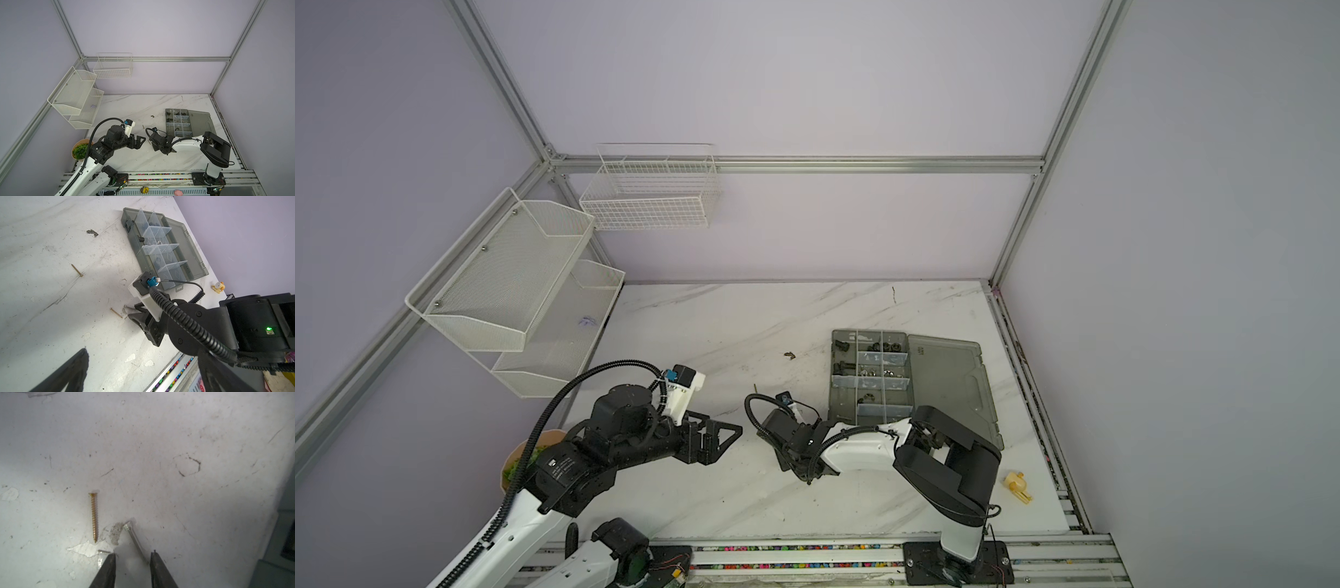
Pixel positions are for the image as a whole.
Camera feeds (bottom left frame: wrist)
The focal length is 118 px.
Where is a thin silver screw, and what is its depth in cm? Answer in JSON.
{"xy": [135, 541], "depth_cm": 10.0}
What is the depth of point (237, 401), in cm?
11.1
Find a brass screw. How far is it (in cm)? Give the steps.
Pixel: (94, 515)
Endpoints: (93, 493), (94, 539)
Apparent size = √((94 − 93)² + (539 − 493)²) = 46 px
True size ≈ 3.7 cm
Depth = focal length × true size ÷ apparent size = 118 × 3.7 ÷ 46 = 9.5 cm
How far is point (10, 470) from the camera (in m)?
0.111
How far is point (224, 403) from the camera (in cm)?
11.1
